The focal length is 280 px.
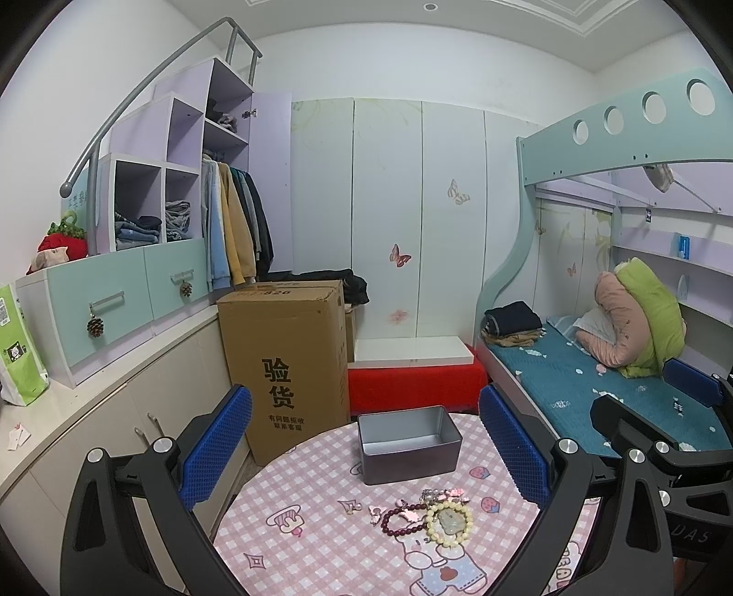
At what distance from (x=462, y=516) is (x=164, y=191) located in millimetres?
1174

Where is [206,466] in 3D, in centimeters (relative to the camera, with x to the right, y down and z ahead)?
(-5.1, 5.0, 6.8)

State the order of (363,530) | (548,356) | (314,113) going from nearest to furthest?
1. (363,530)
2. (548,356)
3. (314,113)

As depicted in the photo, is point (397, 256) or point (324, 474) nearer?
point (324, 474)

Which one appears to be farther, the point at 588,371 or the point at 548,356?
the point at 548,356

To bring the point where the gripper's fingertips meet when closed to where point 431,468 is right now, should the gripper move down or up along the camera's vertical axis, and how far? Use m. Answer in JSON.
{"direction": "down", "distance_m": 0.202}

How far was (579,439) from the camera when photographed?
0.682 m

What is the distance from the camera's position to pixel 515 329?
143.8cm

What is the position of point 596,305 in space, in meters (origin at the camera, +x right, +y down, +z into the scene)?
(1.733, -0.018, 1.634)

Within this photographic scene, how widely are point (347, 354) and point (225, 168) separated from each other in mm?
1090

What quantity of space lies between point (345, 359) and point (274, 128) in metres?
1.349

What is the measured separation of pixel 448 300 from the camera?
170.0cm

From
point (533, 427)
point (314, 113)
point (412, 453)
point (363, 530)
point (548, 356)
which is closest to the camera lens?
point (533, 427)

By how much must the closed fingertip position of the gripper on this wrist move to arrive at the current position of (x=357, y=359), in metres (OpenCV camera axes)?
(-0.054, 0.237, 1.347)

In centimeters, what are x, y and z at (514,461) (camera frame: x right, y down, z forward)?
(4.9, 5.2, 7.6)

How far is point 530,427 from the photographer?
0.076 m

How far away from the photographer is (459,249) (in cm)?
161.1

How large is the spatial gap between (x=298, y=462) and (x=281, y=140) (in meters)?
1.603

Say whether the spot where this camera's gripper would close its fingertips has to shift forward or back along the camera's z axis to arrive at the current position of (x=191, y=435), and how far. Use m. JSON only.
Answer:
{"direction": "back", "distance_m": 0.059}

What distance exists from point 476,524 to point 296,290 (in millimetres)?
972

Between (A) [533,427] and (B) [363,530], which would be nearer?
(A) [533,427]

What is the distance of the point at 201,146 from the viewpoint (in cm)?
91.0

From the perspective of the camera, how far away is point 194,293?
96.0 cm

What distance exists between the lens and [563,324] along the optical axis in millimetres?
1569

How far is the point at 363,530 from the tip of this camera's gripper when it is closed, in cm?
29.1

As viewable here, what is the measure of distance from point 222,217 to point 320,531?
1159mm

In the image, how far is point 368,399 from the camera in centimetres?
144.8
